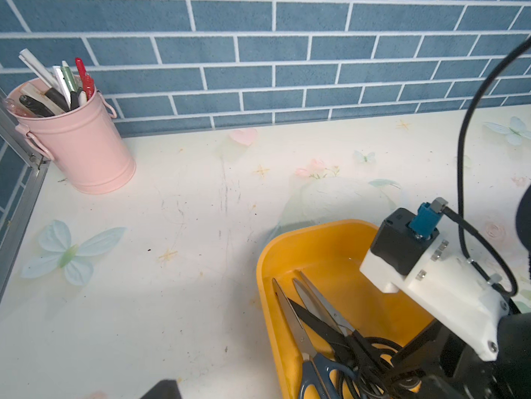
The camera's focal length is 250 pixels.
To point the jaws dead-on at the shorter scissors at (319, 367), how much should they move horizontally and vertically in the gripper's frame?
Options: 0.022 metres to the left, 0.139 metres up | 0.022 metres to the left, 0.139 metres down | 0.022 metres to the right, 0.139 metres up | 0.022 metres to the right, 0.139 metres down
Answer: 0.022 metres to the right, 0.139 metres down
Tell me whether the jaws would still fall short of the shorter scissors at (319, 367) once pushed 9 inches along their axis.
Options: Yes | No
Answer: No
